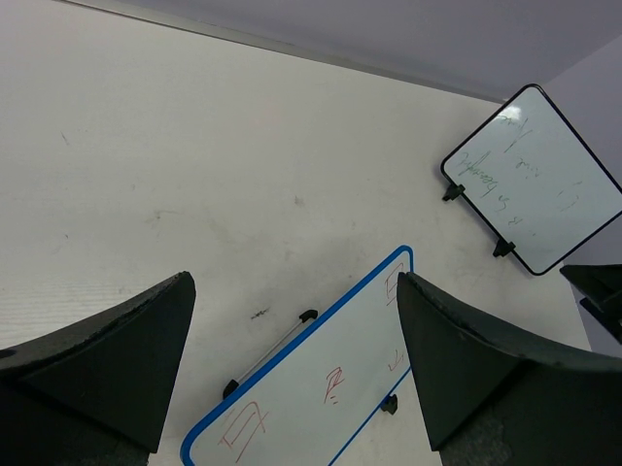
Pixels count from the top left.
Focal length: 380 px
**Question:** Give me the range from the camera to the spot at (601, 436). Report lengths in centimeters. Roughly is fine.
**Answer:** Looks like 5 cm.

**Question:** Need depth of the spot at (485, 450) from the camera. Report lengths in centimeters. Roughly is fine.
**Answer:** Close to 8 cm.

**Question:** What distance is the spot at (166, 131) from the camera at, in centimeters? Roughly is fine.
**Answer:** Roughly 49 cm.

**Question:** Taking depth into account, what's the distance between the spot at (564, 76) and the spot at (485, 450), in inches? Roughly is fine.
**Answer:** Straight line: 41 in.

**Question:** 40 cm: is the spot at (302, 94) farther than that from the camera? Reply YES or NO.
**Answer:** YES

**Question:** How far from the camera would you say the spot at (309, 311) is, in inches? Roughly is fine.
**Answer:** I'd estimate 20 in.

